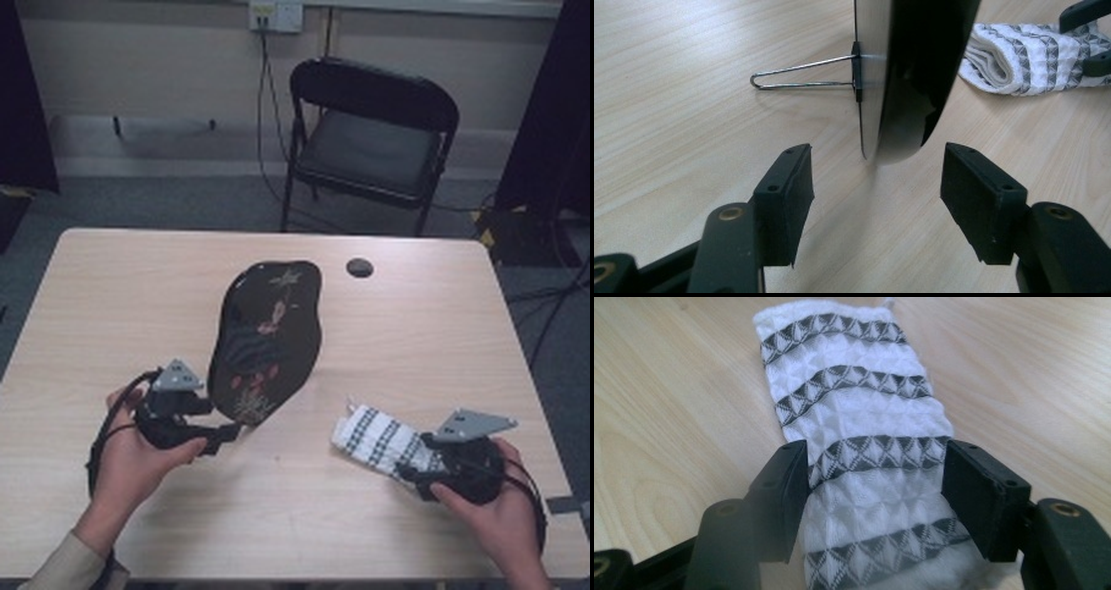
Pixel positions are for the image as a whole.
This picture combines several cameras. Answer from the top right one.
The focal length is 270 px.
depth of the cloth @ <1020, 57>
No need to be exact. Reply in plain English.
From where the picture was taken, the cloth @ <1020, 57> is about 0.21m away.

depth check: the spot at pixel <986, 88> beyond the spot at pixel <802, 114>? Answer yes or no.
Yes

How far off is the spot at pixel <760, 171> from the cloth @ <1020, 57>? No need to be exact. Reply in plain English.
The direct distance between the cloth @ <1020, 57> and the spot at pixel <760, 171> works out to 0.22m.

From the spot at pixel <813, 228>, how far is the spot at pixel <643, 95>? No need to be exact. Reply in plain English.
distance from the spot at pixel <813, 228> to the spot at pixel <643, 95> is roughly 0.14m

Would the spot at pixel <885, 166> be farther from the viewpoint than the spot at pixel <813, 228>? Answer yes or no.
Yes

